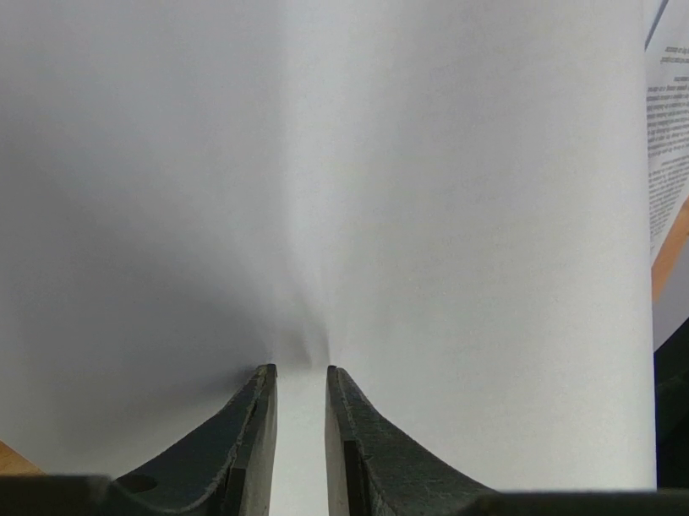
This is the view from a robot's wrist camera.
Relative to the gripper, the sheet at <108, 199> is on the left.
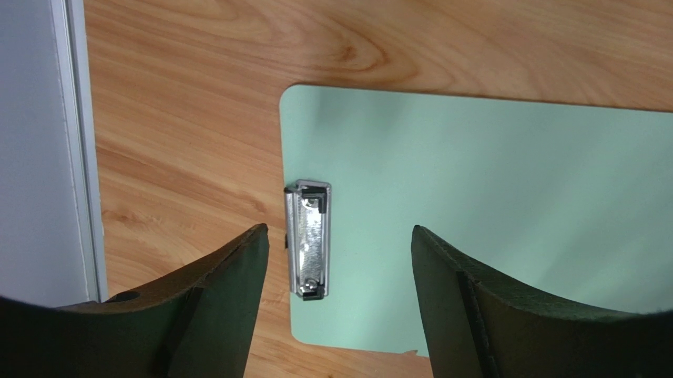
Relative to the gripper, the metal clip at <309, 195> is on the left.
